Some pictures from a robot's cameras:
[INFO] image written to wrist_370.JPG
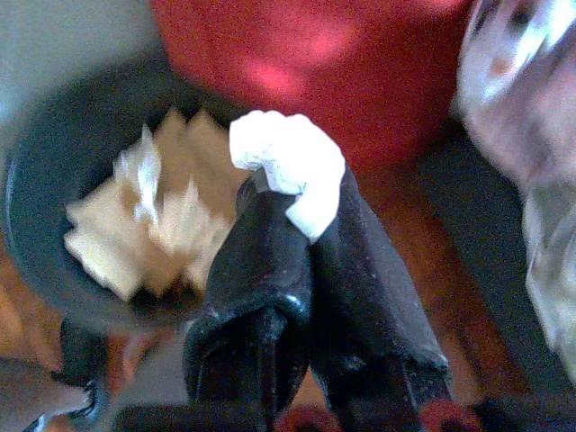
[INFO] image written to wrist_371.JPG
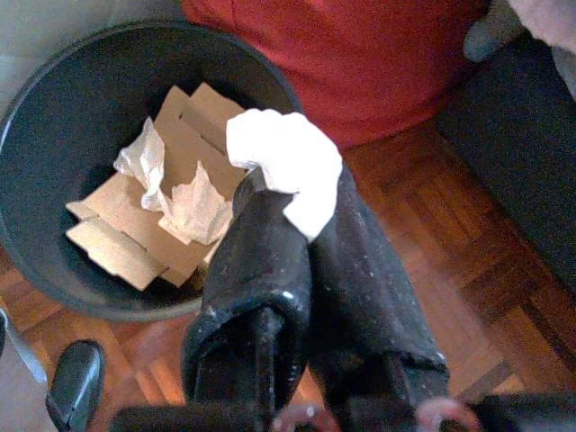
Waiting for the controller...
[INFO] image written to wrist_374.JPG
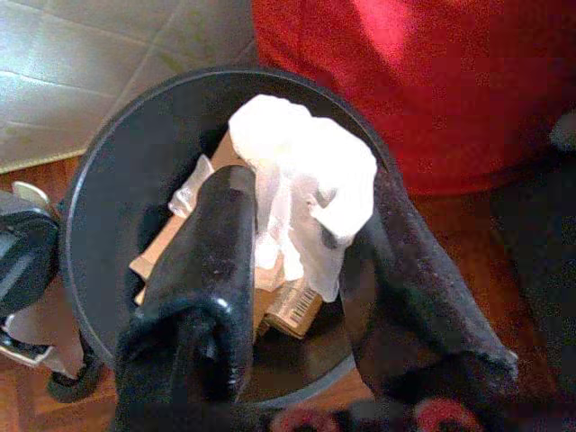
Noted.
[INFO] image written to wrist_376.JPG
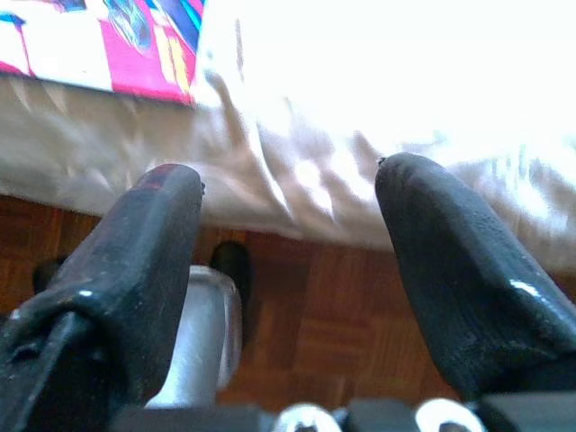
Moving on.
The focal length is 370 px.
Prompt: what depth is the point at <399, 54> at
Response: About 214 millimeters.

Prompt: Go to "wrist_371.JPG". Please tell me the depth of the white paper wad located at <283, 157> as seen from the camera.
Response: About 66 millimeters.

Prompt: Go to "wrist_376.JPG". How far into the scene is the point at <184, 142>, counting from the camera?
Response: About 227 millimeters.

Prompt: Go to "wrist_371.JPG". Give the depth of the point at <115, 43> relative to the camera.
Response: About 376 millimeters.

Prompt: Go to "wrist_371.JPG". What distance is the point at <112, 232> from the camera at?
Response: About 434 millimeters.

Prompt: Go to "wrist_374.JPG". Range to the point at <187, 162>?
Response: About 408 millimeters.

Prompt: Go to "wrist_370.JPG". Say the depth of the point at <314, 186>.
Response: About 63 millimeters.

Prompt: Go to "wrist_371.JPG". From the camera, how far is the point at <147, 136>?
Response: About 460 millimeters.

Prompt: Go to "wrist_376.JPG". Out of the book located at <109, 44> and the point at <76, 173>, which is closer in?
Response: The book located at <109, 44>.

